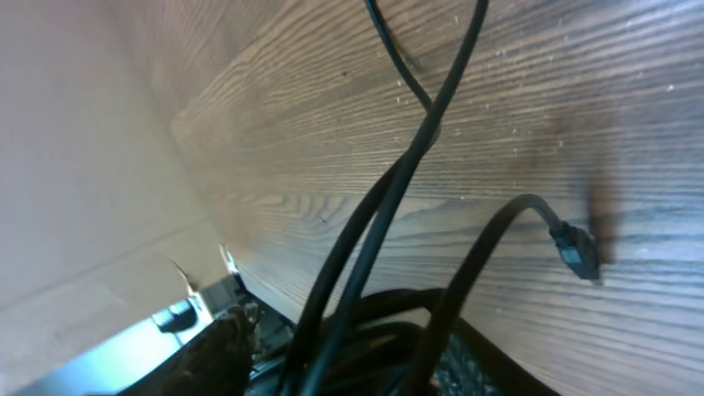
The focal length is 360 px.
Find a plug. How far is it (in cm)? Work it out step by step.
Location: (575, 243)
Opposite edges: (559, 230), (598, 270)
Size in pixels = √((598 - 559)² + (270 - 230)²) = 56 px
Physical size ≈ 2.7 cm
Depth = focal length · physical size / size in pixels = 360 · 2.7 / 56 = 17.4 cm
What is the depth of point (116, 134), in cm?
72.1
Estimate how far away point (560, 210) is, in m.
0.175
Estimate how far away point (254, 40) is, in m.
0.333
